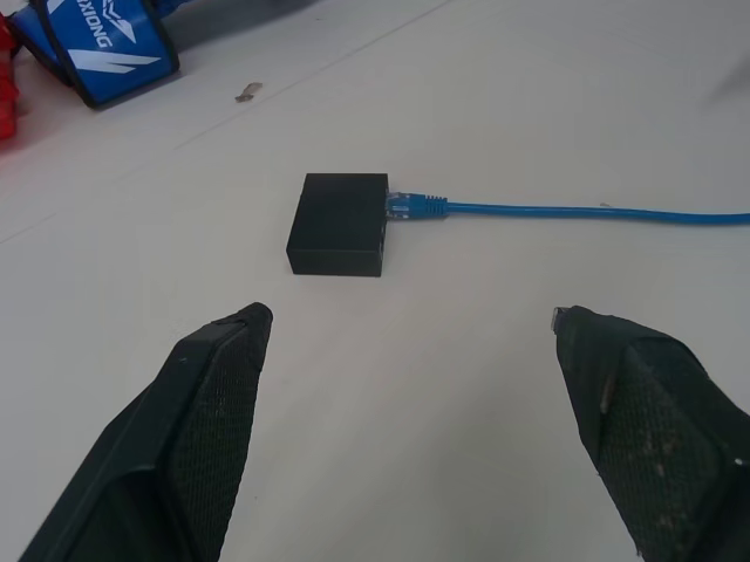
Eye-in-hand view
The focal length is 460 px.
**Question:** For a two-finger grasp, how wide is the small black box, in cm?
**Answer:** 5cm

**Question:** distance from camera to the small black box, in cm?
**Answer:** 22cm

